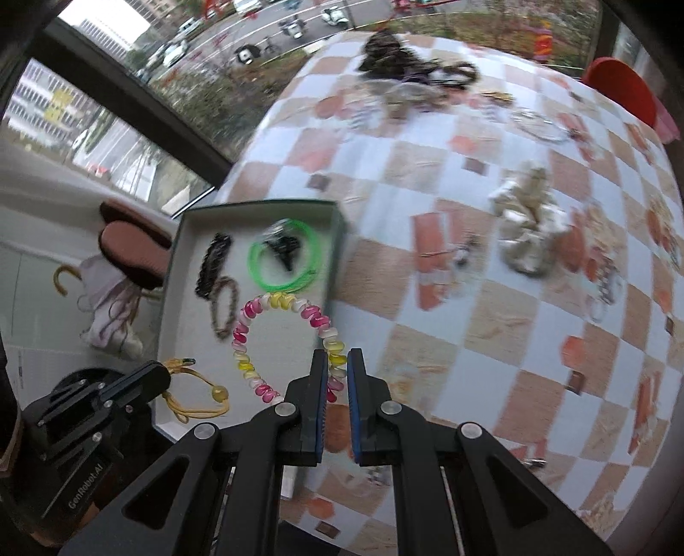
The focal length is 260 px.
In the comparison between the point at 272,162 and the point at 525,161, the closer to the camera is the point at 525,161.
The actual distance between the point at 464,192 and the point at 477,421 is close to 22.3 cm.
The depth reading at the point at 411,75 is 26.1 cm.
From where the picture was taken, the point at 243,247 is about 28.7 cm away.
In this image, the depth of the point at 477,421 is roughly 19.1 cm.
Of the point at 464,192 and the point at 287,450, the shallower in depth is the point at 287,450.
